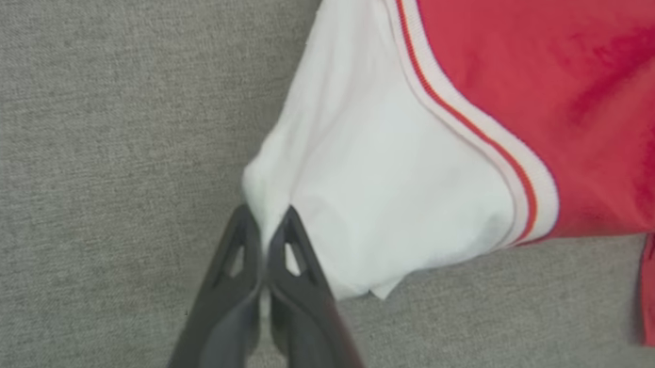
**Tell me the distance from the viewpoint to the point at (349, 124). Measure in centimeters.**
Around 15.4 cm.

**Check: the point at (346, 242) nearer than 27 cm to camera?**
Yes

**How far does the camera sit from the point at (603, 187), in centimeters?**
Depth: 18.5 cm.

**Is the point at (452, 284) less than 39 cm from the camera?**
Yes

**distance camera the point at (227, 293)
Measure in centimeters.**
Roughly 7.6 cm.

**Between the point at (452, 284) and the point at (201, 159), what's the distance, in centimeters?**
They're about 11.1 cm apart.

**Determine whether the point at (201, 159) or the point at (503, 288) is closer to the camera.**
The point at (201, 159).

